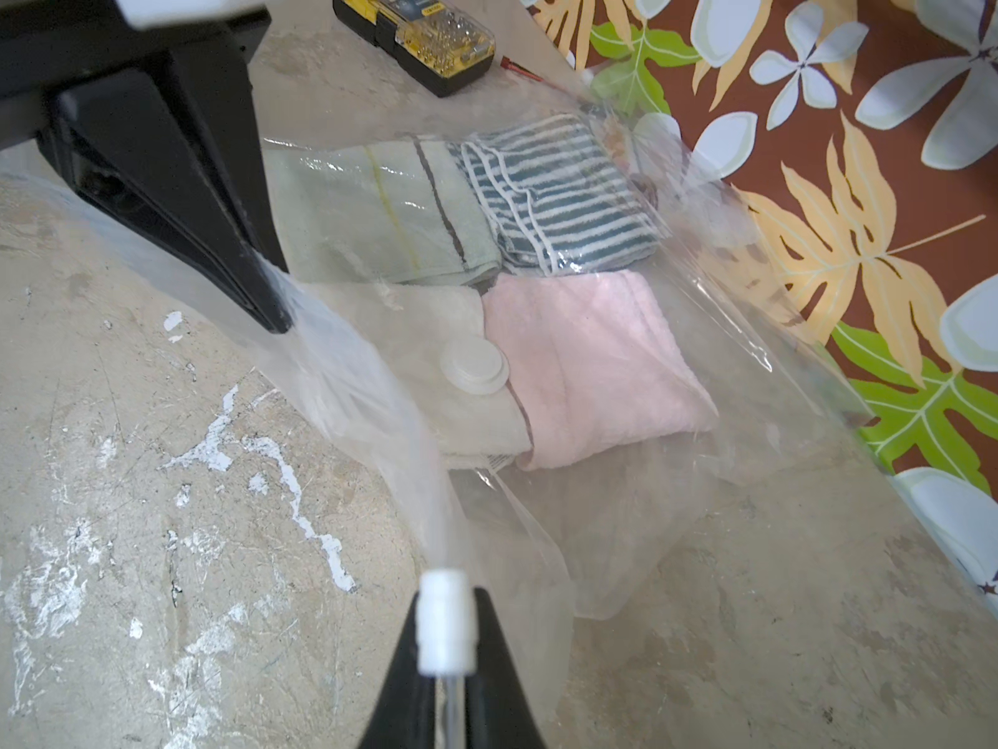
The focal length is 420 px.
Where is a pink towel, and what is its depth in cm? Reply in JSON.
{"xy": [605, 386], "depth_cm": 35.3}
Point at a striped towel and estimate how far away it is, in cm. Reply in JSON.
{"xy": [567, 214], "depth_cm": 42.5}
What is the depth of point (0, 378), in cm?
28.3
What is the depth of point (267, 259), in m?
0.14
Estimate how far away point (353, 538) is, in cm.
29.0
